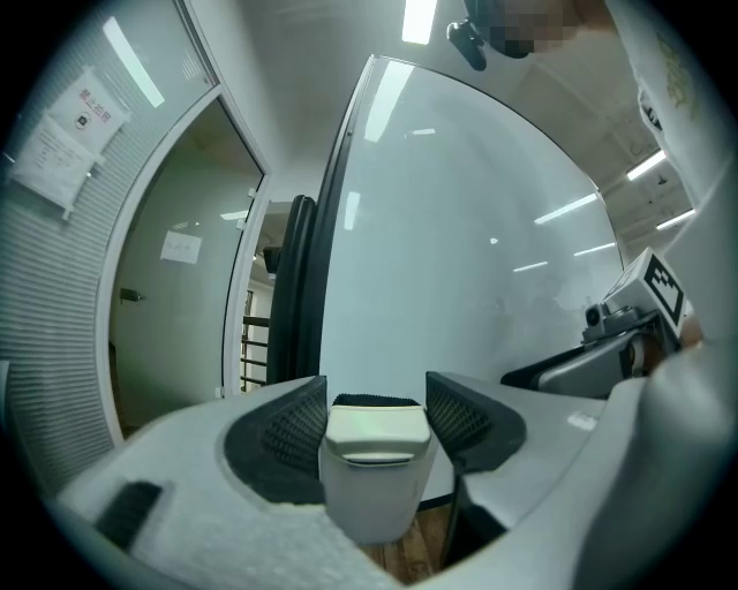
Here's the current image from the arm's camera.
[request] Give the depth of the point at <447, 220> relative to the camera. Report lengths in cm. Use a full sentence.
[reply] The point at <447, 220> appears at a camera distance of 16.9 cm.
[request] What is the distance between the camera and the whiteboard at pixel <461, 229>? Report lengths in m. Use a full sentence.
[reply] From the viewpoint of this photo, the whiteboard at pixel <461, 229> is 0.170 m away.
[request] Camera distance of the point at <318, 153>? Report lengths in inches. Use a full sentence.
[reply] The camera is separated from the point at <318, 153> by 58.1 in.
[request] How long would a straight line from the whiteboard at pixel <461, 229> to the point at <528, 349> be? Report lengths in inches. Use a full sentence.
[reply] Taking depth into account, the whiteboard at pixel <461, 229> and the point at <528, 349> are 6.7 in apart.
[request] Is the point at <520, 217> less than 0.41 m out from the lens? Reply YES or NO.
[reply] YES
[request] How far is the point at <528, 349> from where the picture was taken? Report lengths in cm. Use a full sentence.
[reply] The z-distance from the camera to the point at <528, 349> is 16.8 cm.
